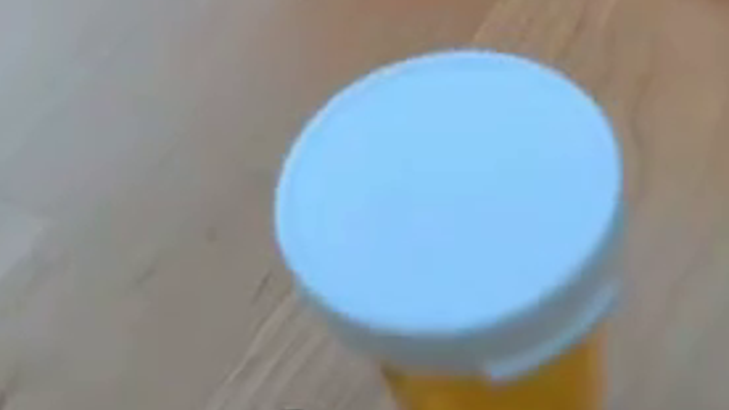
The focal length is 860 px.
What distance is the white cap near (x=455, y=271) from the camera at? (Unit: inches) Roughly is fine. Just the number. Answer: 2
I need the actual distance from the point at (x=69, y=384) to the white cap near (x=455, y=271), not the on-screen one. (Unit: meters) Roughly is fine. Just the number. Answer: 0.09
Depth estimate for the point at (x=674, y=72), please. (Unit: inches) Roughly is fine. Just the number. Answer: 6
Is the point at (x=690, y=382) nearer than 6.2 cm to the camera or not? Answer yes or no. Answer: no
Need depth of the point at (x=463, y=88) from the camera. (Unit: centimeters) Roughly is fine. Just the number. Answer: 7
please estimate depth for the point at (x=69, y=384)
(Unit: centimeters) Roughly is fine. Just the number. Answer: 13
